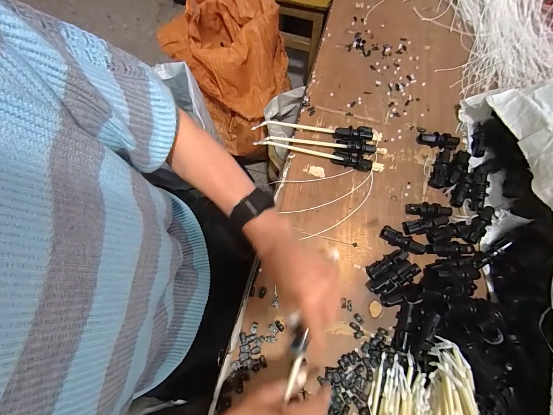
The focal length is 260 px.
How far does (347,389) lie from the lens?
1.186 feet

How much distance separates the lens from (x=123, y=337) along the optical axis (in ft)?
0.717

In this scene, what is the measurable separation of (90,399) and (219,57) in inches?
28.87

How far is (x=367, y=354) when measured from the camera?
1.228ft

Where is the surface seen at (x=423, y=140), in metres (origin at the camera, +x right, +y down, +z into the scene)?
(0.256, -0.116, 0.451)

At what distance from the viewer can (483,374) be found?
0.323m

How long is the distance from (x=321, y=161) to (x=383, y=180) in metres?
0.110

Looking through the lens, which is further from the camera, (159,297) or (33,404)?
(159,297)

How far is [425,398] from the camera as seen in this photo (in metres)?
0.345

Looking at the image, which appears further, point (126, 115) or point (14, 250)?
point (126, 115)

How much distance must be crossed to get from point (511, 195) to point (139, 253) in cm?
54.9

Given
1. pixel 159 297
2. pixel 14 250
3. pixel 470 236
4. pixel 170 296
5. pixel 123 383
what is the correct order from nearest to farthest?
pixel 14 250 → pixel 123 383 → pixel 159 297 → pixel 170 296 → pixel 470 236

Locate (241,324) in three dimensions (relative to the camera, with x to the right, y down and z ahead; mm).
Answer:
(-51, 169, 375)

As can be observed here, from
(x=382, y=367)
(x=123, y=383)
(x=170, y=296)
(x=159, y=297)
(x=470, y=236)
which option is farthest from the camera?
(x=470, y=236)

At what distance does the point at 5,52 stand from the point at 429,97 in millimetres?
561

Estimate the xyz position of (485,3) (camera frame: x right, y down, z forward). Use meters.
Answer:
(0.411, -0.401, 0.508)

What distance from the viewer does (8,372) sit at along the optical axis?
14.7 centimetres

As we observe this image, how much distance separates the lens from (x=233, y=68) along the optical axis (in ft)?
2.301

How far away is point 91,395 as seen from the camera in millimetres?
194

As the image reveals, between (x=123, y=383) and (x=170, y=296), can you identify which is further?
(x=170, y=296)

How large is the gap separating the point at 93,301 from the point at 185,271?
0.566ft

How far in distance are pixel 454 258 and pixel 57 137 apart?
492 mm

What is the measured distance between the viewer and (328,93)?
483 mm
